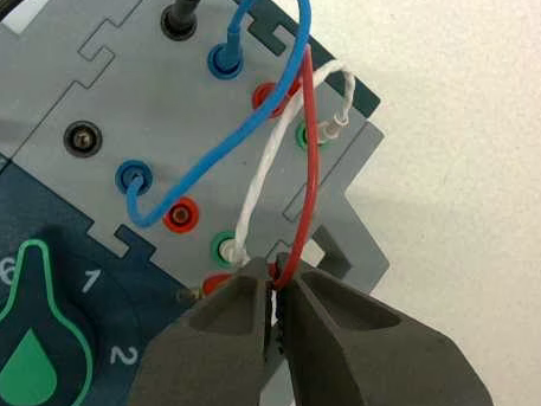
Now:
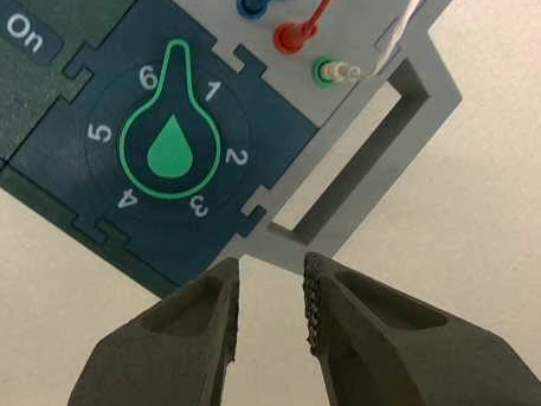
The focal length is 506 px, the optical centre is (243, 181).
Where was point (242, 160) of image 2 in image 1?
[130, 358]
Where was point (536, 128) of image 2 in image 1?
[483, 256]
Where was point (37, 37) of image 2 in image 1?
out of view
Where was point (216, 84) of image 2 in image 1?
[94, 272]
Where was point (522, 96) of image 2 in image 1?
[465, 223]
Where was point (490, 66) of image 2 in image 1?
[428, 195]
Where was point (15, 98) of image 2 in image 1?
out of view
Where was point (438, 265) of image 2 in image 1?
out of view
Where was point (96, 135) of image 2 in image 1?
out of view
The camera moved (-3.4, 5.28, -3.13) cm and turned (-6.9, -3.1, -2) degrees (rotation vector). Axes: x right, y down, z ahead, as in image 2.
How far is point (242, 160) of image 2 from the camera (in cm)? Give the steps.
Same point in image 1: (130, 358)
Lens distortion: small
Corrected for the turn = (130, 358) rotated by (6.9, 3.1, 2) degrees = (157, 287)
Shift in y = 287 - 160 = 127 px
Pixels from centre = 287 - 181 = 106 px
Depth = (focal length · move down - pixels from centre · move ahead) / shift = (506 · 5.28 - 106 · (-3.13)) / 127 = (2671.68 - (-331.78)) / 127 = 3003.46 / 127 = 23.6 cm
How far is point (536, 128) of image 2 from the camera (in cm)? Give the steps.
Same point in image 1: (483, 256)
Lens distortion: small
Corrected for the turn = (483, 256) rotated by (6.9, 3.1, 2) degrees = (513, 205)
Shift in y = 205 - 128 = 77 px
Pixels from centre = 205 - 181 = 24 px
Depth = (focal length · move down - pixels from centre · move ahead) / shift = (506 · 5.28 - 24 · (-3.13)) / 77 = (2671.68 - (-75.12)) / 77 = 2746.8 / 77 = 35.7 cm
